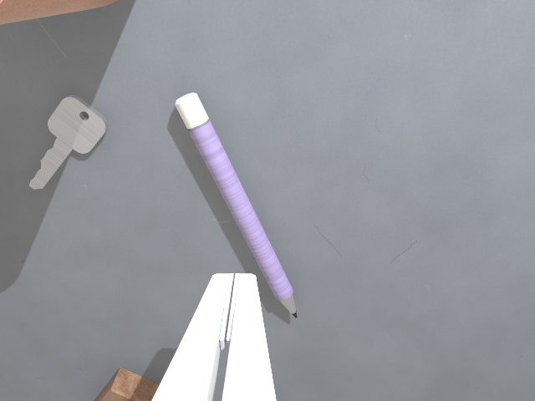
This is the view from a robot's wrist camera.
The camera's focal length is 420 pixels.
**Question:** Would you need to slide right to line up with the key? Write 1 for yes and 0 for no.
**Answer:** 0

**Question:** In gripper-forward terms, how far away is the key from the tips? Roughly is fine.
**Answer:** 2 in

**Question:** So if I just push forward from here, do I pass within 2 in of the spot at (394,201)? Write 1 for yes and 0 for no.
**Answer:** 0

